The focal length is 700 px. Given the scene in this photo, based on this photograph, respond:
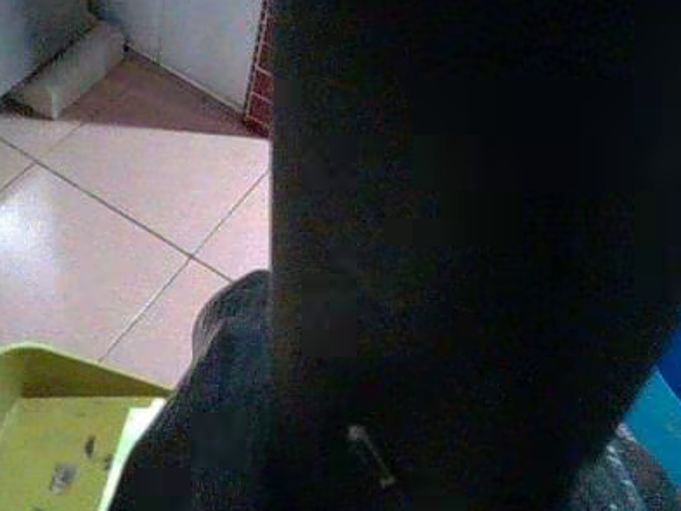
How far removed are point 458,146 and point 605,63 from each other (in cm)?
1.1

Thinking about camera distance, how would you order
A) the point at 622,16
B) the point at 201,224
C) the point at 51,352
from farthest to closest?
the point at 201,224
the point at 51,352
the point at 622,16

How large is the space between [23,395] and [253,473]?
884 mm

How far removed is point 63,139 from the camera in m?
1.088

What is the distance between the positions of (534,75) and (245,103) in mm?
1172

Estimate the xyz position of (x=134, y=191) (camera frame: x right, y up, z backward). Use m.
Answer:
(-0.316, 0.098, -1.066)

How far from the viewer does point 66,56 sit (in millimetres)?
1098

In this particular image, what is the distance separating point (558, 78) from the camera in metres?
0.050

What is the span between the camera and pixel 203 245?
3.418 ft

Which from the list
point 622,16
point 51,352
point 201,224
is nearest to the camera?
point 622,16

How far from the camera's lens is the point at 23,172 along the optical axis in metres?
1.037

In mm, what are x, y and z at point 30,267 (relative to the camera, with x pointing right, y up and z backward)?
(-429, -17, -952)

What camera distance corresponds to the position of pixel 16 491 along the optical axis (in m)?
0.786

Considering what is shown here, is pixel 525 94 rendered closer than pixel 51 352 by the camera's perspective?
Yes

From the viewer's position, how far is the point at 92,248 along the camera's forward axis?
0.994 m

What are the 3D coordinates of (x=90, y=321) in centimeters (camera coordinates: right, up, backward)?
(-33.6, -8.8, -93.1)

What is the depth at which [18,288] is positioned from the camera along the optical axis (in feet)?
3.056

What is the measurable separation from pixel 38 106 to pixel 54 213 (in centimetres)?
19.6

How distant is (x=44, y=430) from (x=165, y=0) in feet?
2.272

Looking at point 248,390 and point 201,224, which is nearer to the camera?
point 248,390

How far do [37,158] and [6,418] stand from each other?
0.421 metres

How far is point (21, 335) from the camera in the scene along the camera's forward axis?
35.31 inches

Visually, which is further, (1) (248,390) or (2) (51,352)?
(2) (51,352)
